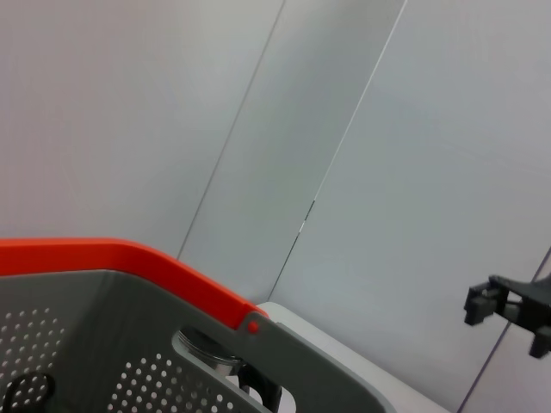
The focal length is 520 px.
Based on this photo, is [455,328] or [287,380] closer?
[287,380]

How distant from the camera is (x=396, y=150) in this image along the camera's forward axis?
91.9 cm

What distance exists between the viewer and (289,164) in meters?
0.810

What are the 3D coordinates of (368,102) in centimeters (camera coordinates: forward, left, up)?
(93.5, -17.4, 19.2)

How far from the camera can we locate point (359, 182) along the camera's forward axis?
949 millimetres

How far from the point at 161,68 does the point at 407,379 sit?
713mm

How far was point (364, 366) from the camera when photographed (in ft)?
2.978

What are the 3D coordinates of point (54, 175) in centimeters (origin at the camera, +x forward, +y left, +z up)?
(42.3, 17.2, 2.8)

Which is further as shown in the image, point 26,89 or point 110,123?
point 110,123

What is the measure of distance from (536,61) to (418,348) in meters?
0.507

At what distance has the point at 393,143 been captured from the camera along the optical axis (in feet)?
3.023

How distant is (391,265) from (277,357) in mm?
583

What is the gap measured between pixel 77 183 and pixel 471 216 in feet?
2.152

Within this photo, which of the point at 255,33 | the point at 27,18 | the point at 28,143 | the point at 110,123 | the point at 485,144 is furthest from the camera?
the point at 485,144

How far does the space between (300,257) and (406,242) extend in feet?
0.659

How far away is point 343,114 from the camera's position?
2.948ft

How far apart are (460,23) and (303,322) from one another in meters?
0.583

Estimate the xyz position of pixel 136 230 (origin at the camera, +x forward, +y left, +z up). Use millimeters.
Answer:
(553, 141, -21)

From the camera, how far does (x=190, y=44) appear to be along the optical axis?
0.485 m

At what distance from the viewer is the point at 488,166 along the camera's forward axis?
2.828 ft

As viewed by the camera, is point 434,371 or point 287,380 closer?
point 287,380

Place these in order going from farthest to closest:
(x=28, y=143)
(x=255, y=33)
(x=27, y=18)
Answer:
(x=255, y=33)
(x=28, y=143)
(x=27, y=18)

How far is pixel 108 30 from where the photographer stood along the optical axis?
39.9 cm
